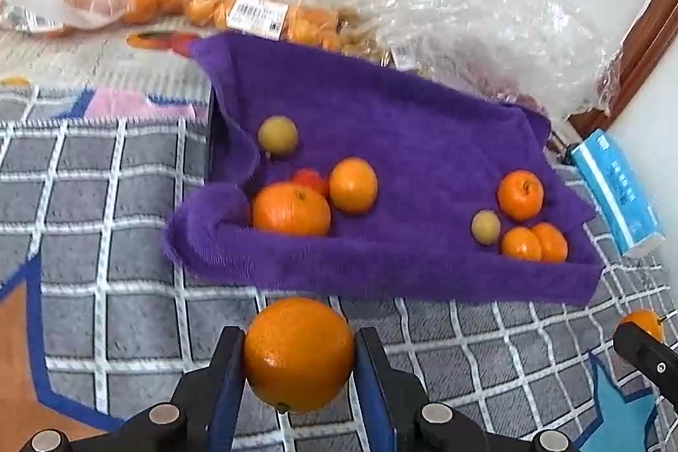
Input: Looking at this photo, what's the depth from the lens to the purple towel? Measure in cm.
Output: 33.4 centimeters
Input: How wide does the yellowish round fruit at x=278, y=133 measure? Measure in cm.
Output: 2.6 centimeters
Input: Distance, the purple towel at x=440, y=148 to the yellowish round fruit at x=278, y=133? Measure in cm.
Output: 16.6 centimeters
